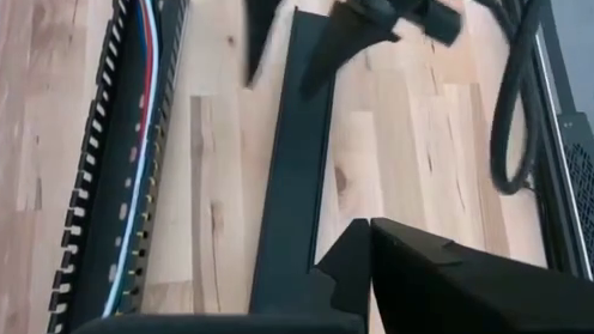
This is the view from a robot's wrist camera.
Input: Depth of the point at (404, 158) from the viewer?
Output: The depth is 0.385 metres.
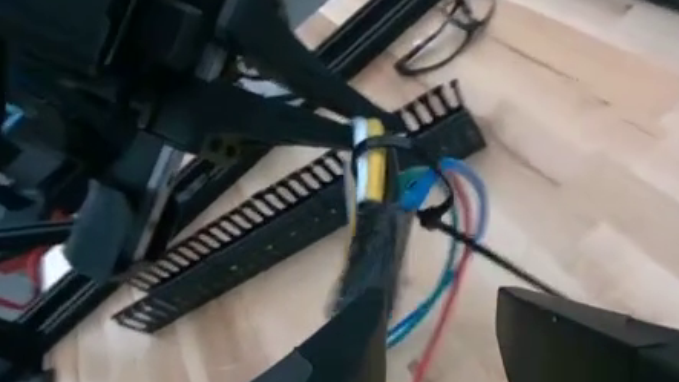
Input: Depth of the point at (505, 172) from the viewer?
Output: The depth is 0.403 metres.
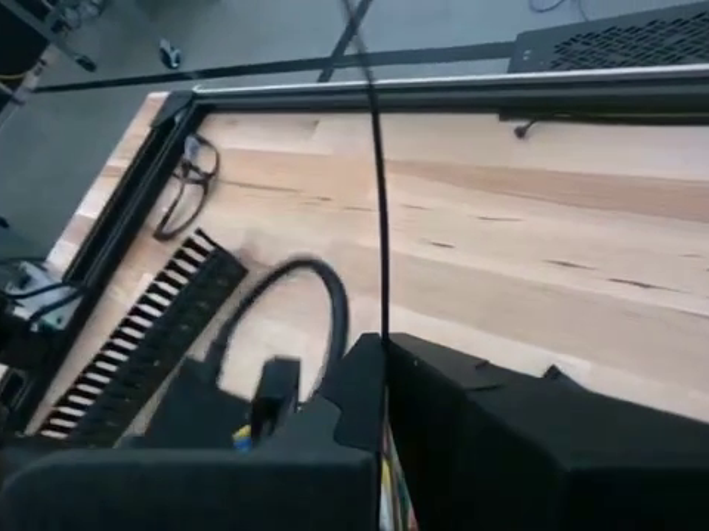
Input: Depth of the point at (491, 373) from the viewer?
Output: The depth is 0.071 metres.
